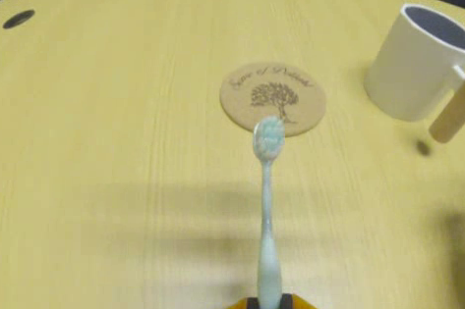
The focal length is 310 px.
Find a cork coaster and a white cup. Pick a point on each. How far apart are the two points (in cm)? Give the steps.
Cork coaster: at (266, 88), depth ≈ 27.0 cm
White cup: at (429, 52), depth ≈ 21.3 cm
Gap across the image ≈ 13.4 cm
Depth gap = 27.0 - 21.3 = 5.7 cm
Total distance = √(gap across the image² + depth gap²) = √(13.4² + 5.7²) = 14.6 cm
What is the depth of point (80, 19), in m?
0.31
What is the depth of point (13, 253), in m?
0.16
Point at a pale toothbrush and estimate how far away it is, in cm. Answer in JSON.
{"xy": [266, 135], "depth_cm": 14.7}
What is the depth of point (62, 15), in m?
0.31
